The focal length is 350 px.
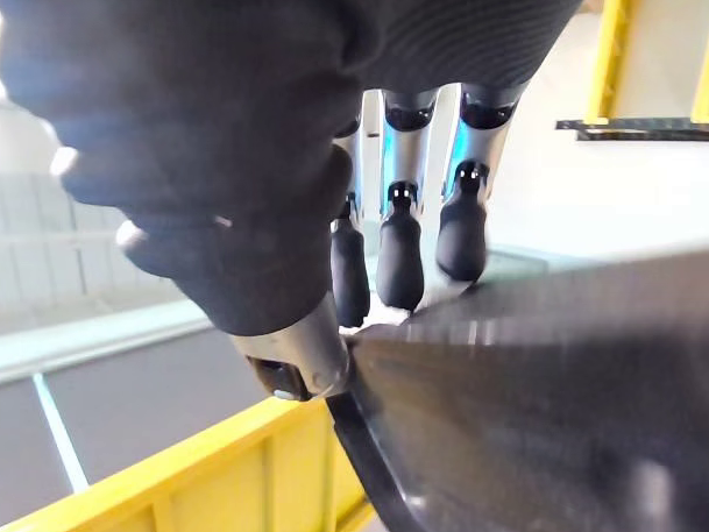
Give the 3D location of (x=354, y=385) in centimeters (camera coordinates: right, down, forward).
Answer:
(0.0, 3.5, 10.1)

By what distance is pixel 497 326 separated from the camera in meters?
0.099

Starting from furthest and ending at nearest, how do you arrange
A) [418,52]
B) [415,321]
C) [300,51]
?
[415,321] → [418,52] → [300,51]

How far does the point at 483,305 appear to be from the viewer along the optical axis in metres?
0.107

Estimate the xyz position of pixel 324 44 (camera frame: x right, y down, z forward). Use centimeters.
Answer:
(-0.4, -2.7, 4.3)

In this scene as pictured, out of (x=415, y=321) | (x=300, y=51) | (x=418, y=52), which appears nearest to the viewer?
(x=300, y=51)

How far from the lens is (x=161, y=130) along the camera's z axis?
0.040 m

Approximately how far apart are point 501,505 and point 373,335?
0.169ft

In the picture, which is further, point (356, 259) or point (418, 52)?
point (356, 259)

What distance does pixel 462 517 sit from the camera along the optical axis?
0.082 metres

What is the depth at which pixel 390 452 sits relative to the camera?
0.094 metres

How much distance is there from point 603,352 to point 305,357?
72 mm

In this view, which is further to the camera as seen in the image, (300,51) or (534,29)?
(534,29)

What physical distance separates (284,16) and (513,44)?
0.163ft

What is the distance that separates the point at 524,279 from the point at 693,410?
0.049 meters

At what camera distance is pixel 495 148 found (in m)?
0.125

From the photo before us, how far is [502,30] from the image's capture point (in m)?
0.063

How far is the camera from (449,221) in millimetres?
125

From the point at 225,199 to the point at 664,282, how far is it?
3.95 inches

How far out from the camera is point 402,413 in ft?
0.310

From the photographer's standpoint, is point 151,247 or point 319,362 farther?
point 319,362

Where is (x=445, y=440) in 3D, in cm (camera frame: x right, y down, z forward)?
(2.3, 4.4, 8.7)
